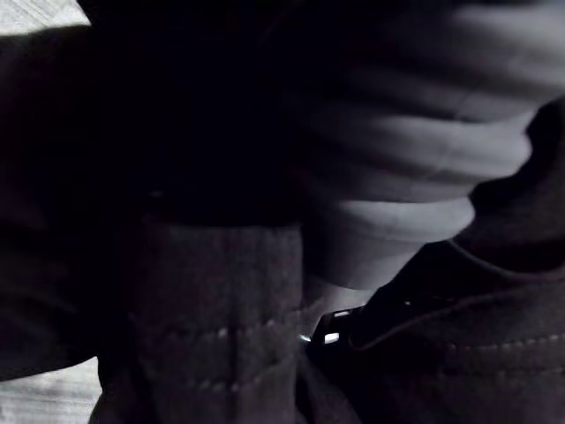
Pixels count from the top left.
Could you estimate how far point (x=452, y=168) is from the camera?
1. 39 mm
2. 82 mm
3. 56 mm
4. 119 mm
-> 2. 82 mm
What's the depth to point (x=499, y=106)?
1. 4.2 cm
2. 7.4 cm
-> 2. 7.4 cm
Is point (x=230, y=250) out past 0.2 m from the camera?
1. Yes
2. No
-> 2. No
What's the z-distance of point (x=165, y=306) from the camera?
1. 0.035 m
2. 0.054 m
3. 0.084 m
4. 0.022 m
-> 3. 0.084 m
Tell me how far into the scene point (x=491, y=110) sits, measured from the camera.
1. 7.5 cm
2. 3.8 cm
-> 1. 7.5 cm
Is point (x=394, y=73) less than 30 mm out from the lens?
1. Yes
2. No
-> 2. No
